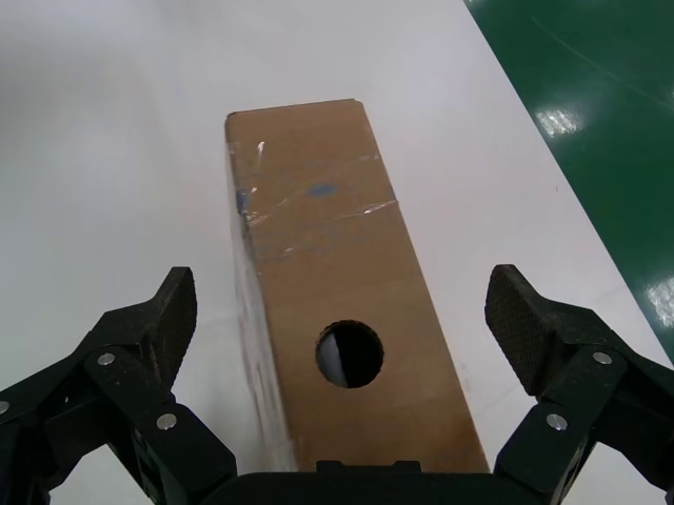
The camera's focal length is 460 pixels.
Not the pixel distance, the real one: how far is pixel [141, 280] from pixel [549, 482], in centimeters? 36.0 centimeters
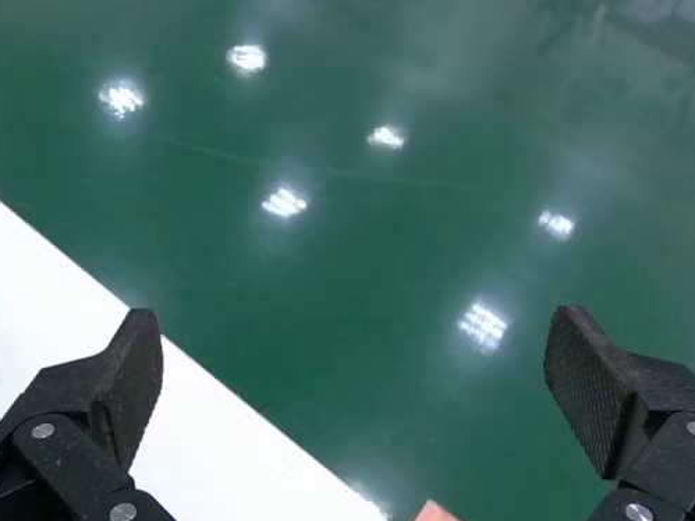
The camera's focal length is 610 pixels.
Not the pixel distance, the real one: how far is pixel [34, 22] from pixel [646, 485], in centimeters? 96.4 centimeters
